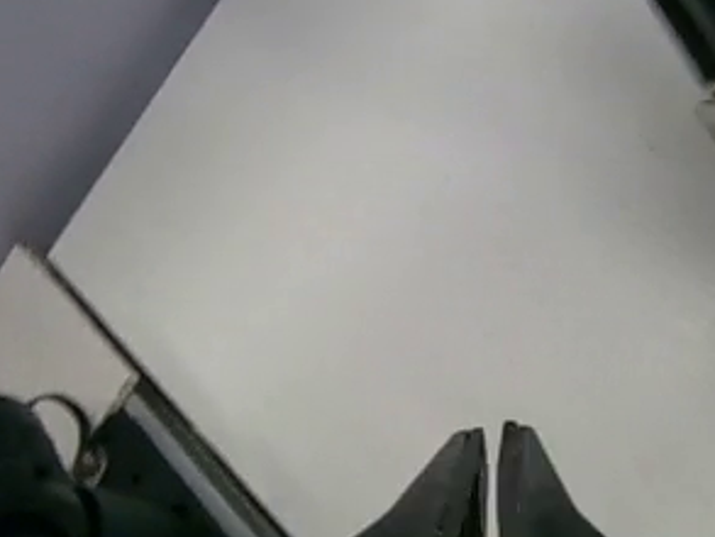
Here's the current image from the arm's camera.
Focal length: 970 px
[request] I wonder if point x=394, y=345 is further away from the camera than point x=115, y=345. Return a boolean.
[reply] false
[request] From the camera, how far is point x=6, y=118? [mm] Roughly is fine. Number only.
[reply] 657
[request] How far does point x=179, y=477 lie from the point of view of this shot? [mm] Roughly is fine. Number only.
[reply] 488
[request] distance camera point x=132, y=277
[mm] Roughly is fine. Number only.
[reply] 599
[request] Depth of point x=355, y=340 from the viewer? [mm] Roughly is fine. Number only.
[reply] 469
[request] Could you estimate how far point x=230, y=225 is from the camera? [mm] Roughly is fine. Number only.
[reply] 560
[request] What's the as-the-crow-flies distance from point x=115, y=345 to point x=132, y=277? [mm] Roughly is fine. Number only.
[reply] 42
